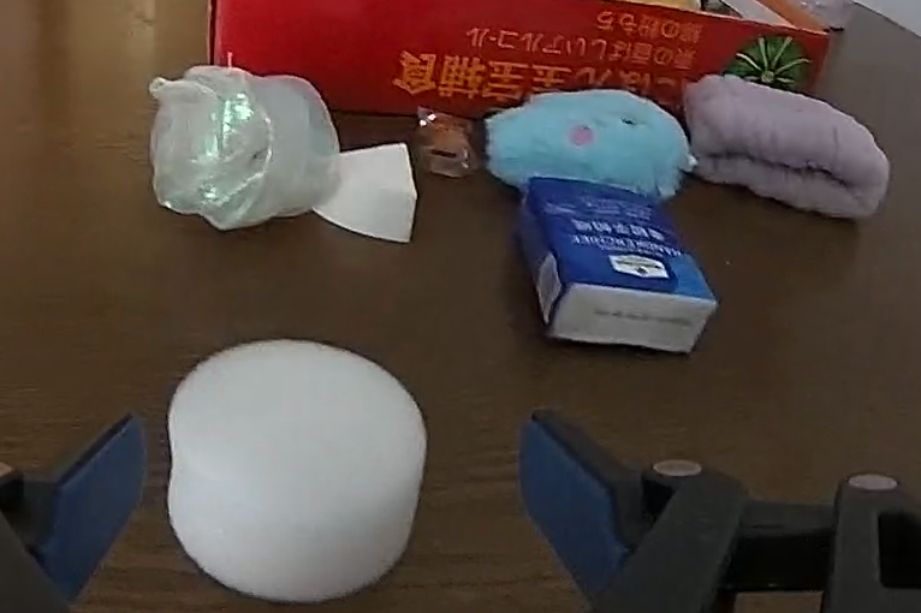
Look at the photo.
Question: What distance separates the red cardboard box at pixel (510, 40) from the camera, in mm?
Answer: 401 mm

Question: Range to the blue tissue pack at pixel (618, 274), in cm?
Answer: 26.9 cm

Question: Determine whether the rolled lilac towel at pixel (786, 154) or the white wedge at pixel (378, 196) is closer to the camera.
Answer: the white wedge

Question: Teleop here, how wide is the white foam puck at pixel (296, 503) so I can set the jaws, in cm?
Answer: 5.4 cm

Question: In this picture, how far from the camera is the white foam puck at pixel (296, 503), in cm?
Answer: 17.4 cm

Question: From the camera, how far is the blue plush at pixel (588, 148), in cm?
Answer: 33.9 cm

